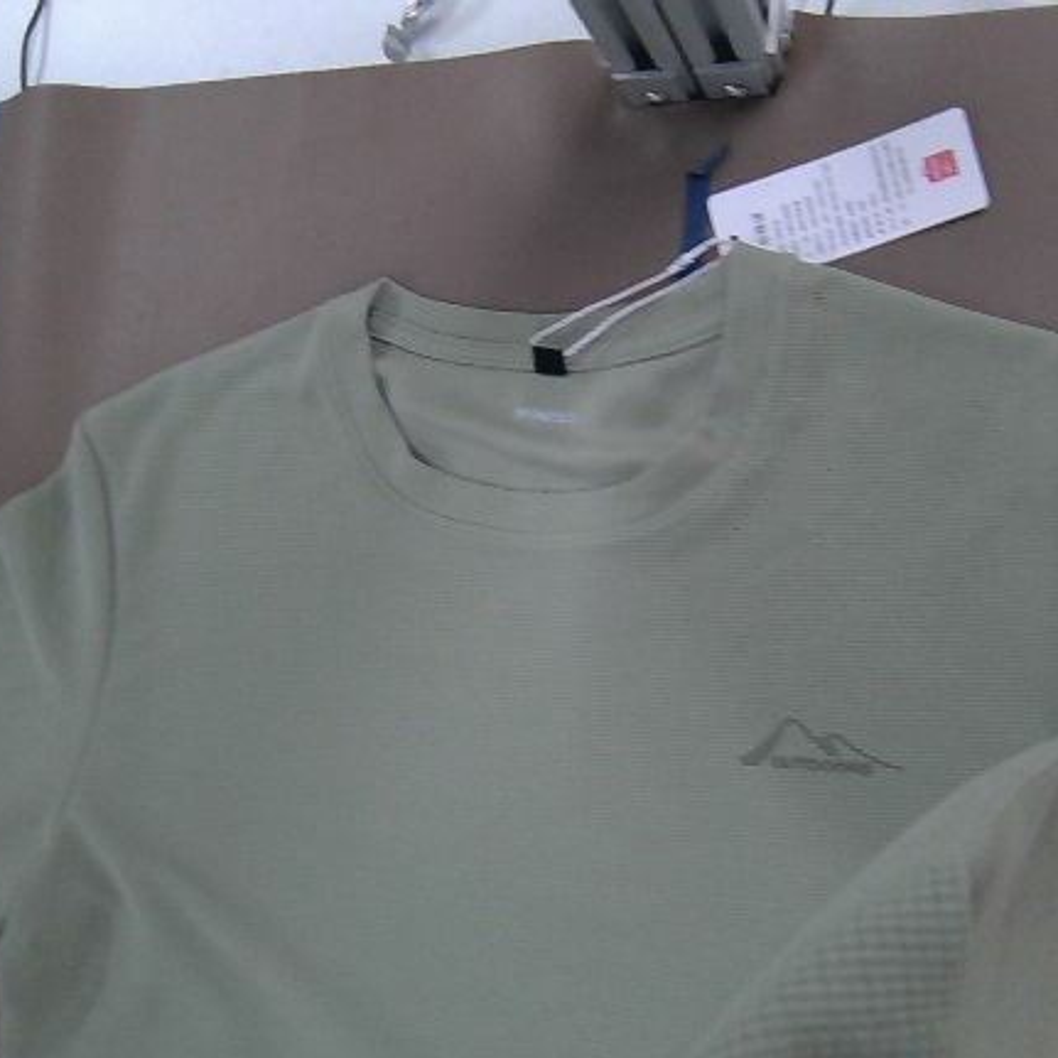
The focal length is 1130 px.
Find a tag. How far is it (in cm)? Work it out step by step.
Pixel: (916, 177)
Opposite edges: (739, 239), (975, 155)
Size in pixels = sqrt((975 - 739)**2 + (239 - 155)**2) = 251 px
Actual size ~ 9.1 cm
Depth = focal length * actual size / size in pixels = 1130 * 9.1 / 251 = 41.0 cm
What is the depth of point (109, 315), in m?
0.558
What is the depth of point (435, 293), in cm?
49.4
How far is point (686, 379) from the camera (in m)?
0.450
